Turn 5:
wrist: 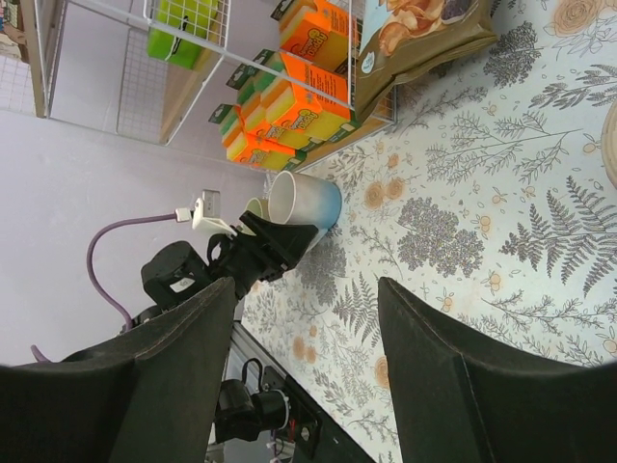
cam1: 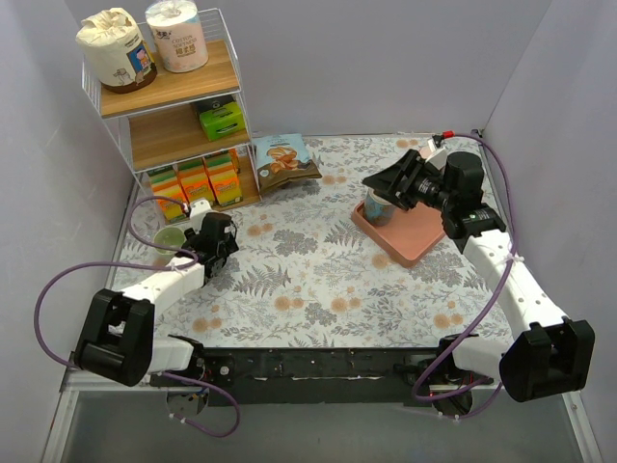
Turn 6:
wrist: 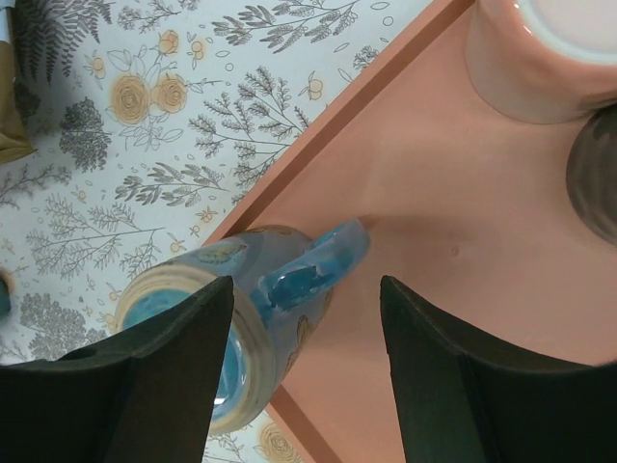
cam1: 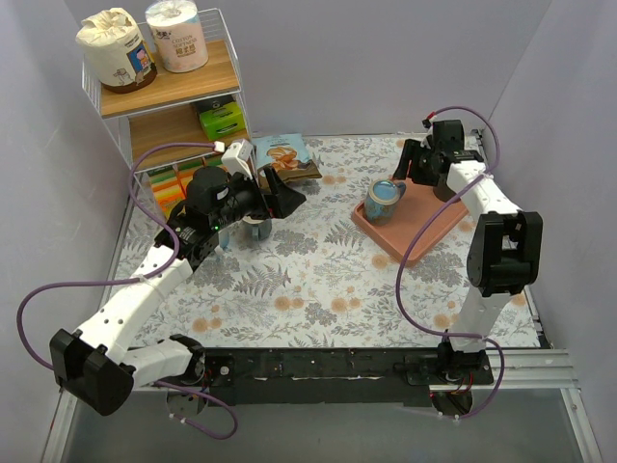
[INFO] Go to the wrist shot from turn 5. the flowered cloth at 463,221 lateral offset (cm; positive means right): +16.8
